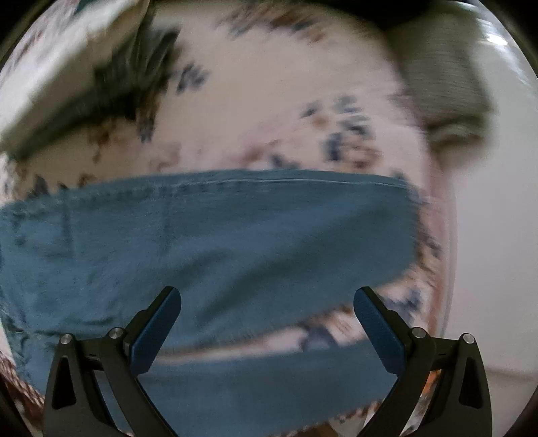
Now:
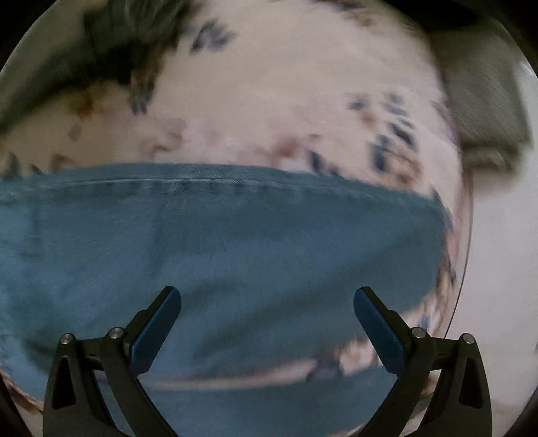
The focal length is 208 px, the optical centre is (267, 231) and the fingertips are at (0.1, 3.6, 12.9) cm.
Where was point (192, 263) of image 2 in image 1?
[193, 242]
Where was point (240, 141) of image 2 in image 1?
[219, 153]
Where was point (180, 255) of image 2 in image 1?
[182, 239]
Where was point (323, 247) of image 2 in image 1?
[292, 224]
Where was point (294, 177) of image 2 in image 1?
[262, 174]
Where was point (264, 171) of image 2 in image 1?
[239, 172]
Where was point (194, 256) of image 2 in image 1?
[193, 239]
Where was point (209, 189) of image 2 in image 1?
[201, 189]
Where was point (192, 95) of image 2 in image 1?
[182, 124]
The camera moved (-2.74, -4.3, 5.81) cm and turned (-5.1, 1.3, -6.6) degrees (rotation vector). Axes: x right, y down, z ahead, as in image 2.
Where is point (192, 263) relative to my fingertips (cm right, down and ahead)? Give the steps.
In image 1: (193, 242)
Lens distortion: small
With the camera's turn undone = (193, 242) rotated by (5.1, -1.3, 6.6) degrees = (188, 215)
Parallax in y = 215 − 263 = -48 px
Pixels from centre = 215 − 231 = -16 px
Depth = (focal length × move down − pixels from centre × move ahead) / parallax = (208 × (-4.3) − (-16) × 5.81) / (-48) = (-894.4 − (-92.96)) / (-48) = -801.44 / (-48) = 16.7 cm
Right of the camera ≈ -6.4 cm
Down from the camera ≈ 2.7 cm
From the fingertips = (right, down, depth) − fingertips = (-6.4, 2.7, 16.7) − (0.1, 3.6, 12.9) = (-6.5, -0.9, 3.8) cm
Between the fingers? no
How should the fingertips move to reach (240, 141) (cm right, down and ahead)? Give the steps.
In image 1: (219, 153)
Lens distortion: too large to triangulate
Depth by eye ≈ 16.6 cm
Right of the camera ≈ -2.3 cm
Down from the camera ≈ -7.7 cm
From the fingertips = (right, down, depth) − fingertips = (-2.3, -7.7, 16.6) − (0.1, 3.6, 12.9) = (-2.4, -11.3, 3.7) cm
Between the fingers? no
